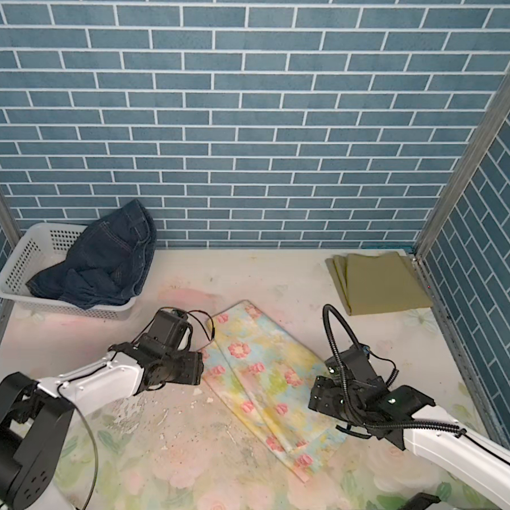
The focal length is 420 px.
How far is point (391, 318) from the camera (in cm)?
109.2
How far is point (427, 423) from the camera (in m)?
0.561
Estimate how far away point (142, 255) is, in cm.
104.6
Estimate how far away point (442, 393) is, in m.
0.961
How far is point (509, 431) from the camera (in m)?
0.936
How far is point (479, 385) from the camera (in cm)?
102.1
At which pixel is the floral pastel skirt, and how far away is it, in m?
(274, 377), 0.961 m
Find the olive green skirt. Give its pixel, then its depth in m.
(389, 282), 1.132 m
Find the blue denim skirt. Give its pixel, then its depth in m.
(112, 258), 1.165 m
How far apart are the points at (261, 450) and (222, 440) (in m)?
0.083
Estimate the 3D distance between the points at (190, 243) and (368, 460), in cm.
74.4
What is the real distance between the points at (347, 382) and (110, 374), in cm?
36.6
